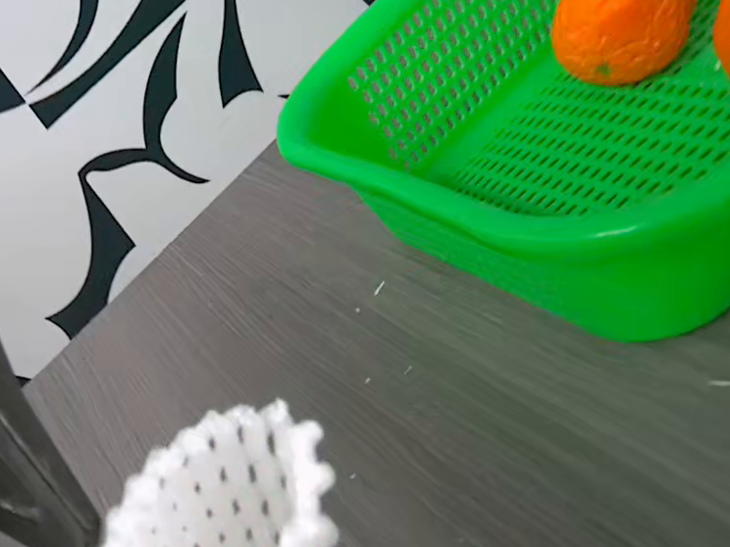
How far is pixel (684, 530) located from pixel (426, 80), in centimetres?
28.3 cm or so.
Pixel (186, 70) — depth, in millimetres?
I'd say 637 mm.
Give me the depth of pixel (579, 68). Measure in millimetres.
424 mm from the camera.
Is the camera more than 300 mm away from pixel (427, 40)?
Yes
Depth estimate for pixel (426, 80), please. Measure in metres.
Looks like 0.452 m.
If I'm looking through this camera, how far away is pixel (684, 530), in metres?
Depth: 0.261 m.
